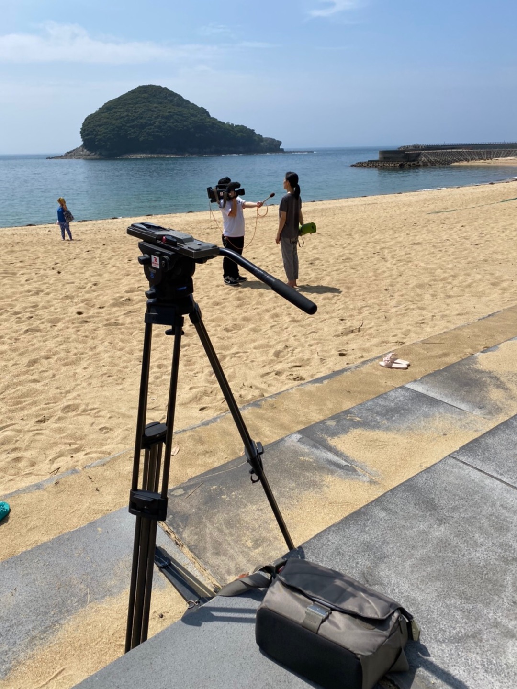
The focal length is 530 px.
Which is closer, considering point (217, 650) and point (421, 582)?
point (217, 650)

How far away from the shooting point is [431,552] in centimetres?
194

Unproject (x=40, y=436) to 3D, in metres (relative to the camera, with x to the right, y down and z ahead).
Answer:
(-1.52, 0.64, 3.69)

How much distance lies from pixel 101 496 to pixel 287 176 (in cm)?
523

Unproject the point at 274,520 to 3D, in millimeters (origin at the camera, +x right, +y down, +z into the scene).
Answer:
(71, 782, 2346)

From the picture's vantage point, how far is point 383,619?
54.3 inches

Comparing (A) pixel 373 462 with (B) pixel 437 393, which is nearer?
(A) pixel 373 462

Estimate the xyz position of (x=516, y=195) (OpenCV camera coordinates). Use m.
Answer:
(9.24, -5.33, 18.98)

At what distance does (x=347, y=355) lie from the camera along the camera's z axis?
5.02 metres

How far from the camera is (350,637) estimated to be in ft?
4.36

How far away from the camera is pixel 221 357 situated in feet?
16.7

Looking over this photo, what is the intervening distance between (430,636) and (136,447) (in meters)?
1.05

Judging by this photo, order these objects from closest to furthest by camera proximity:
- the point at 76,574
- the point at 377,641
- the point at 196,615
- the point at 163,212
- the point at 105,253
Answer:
the point at 377,641 < the point at 196,615 < the point at 76,574 < the point at 105,253 < the point at 163,212

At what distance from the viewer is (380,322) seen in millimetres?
5930

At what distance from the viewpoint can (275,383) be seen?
4473mm

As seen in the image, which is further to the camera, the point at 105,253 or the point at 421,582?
the point at 105,253

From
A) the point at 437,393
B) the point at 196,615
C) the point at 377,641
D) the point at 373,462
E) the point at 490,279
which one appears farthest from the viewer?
the point at 490,279

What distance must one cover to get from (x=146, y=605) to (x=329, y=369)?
3.31 metres

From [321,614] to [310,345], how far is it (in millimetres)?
4020

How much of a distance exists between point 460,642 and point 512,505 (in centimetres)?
83

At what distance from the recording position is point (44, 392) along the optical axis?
4402 mm

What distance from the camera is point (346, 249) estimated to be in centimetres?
1009

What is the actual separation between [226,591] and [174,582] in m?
0.29
